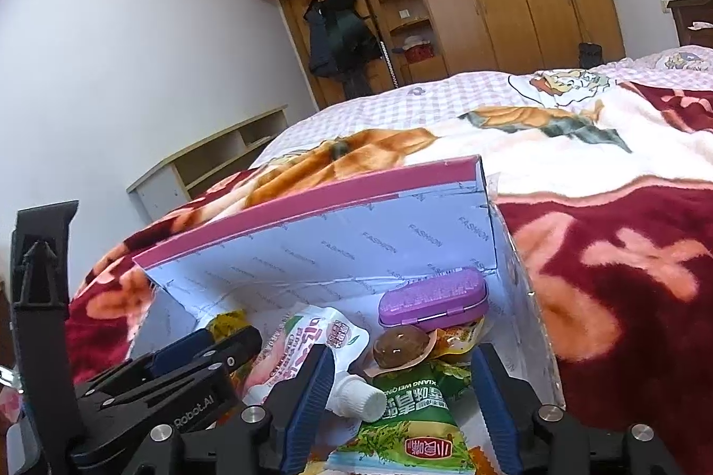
Which of the two, the purple case near (433, 298) or the brown egg snack, is physically smaller? -> brown egg snack
To place the box lid at the purple case near (433, 298), which direction across the image would it travel, left or right? -> right
From the purple case near (433, 298) to the green packet near (414, 420): what is the 3D move in camera-relative left/right, up/down and forward/back? Measure in cm. Count right and down and forward as positive. -> [-1.1, +4.1, -5.0]
From the camera's point of view, does the box lid need to move closer or farther to get to the green packet? -> closer
